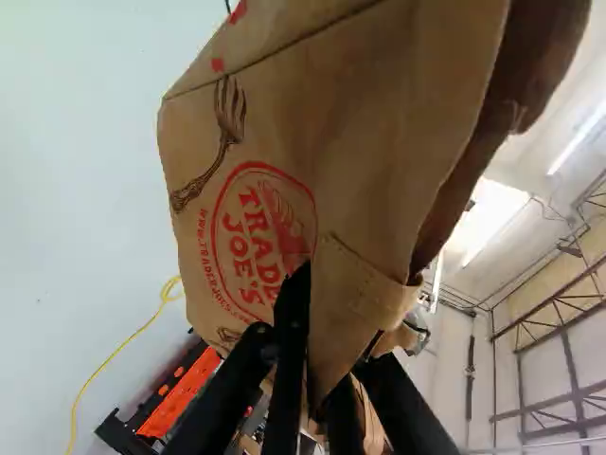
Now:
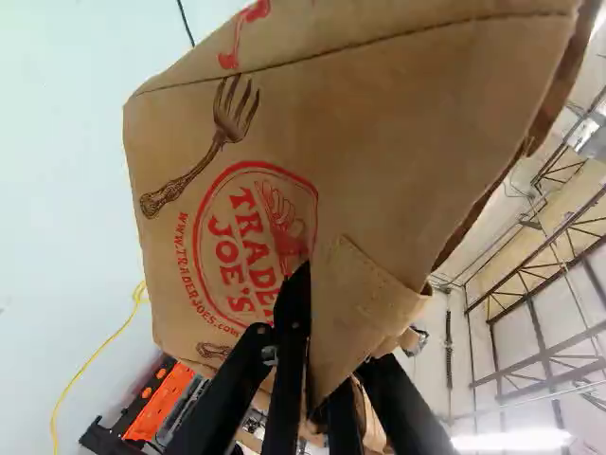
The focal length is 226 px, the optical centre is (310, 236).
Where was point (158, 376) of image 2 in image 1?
[176, 375]
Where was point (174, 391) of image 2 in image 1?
[189, 390]
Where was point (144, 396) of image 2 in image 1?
[160, 393]
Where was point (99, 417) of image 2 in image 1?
[117, 409]
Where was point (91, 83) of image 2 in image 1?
[143, 89]
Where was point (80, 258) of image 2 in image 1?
[116, 255]
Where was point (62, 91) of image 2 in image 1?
[115, 95]
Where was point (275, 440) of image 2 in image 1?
on the gripper
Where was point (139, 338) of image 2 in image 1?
[162, 336]
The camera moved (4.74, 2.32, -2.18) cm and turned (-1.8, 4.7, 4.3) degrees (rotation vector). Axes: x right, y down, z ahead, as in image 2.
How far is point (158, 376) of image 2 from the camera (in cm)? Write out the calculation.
Match in image 1: (176, 375)
Lens distortion: small
Corrected for the turn = (176, 375) rotated by (1.8, -4.7, -4.3) degrees = (164, 383)
Disparity in y = 383 - 376 = 7 px, too small to triangulate
Depth by eye ~ 130.7 cm
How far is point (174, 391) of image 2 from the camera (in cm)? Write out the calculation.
Match in image 1: (189, 390)
Lens distortion: small
Corrected for the turn = (189, 390) rotated by (1.8, -4.7, -4.3) degrees = (179, 396)
Disparity in x = 179 - 174 = 5 px, too small to triangulate
Depth by eye ~ 146.5 cm
